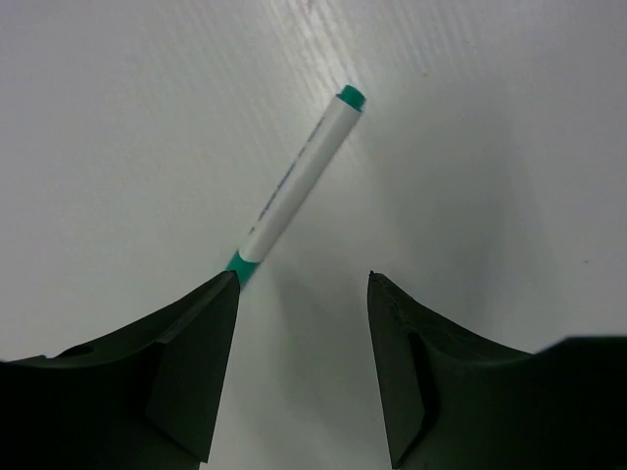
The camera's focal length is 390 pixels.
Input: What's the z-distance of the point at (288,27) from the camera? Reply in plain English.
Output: Relative to the camera, the point at (288,27) sits at a depth of 0.163 metres.
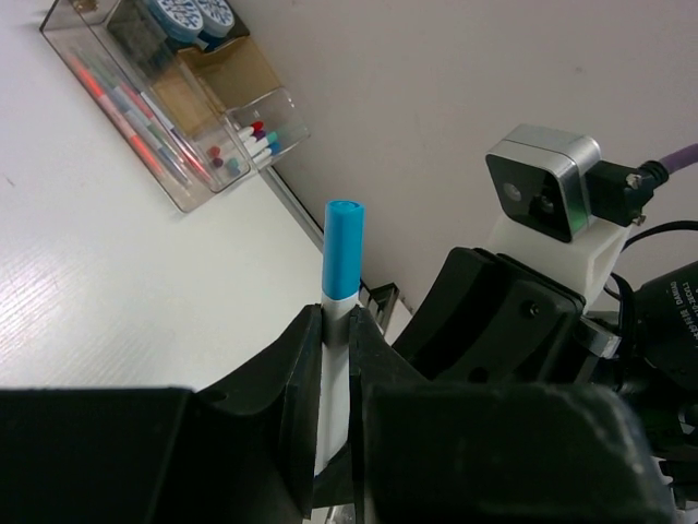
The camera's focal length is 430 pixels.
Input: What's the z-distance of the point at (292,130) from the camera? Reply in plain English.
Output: Relative to the camera, the point at (292,130) sits at a depth of 0.656 metres.
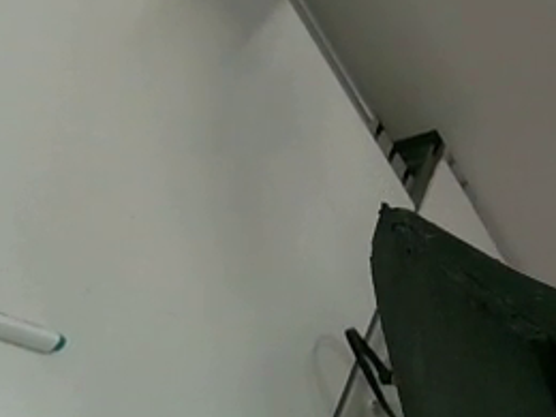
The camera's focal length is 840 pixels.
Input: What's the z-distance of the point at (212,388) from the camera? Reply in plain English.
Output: Relative to the camera, the point at (212,388) sits at a depth of 0.575 metres.
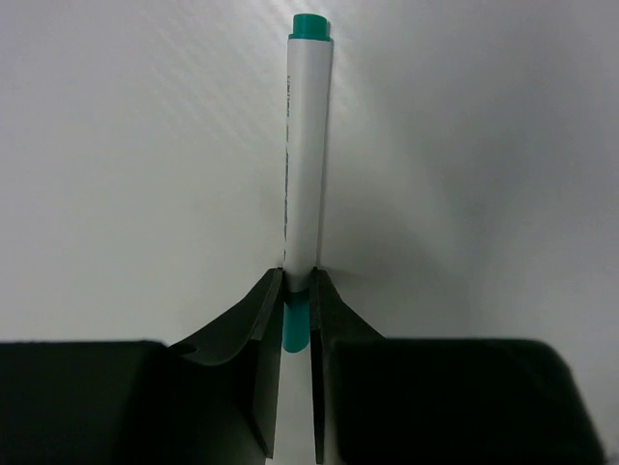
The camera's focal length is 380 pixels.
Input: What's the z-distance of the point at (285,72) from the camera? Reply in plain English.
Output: Relative to the camera, the point at (285,72) sits at a depth of 0.121 metres.
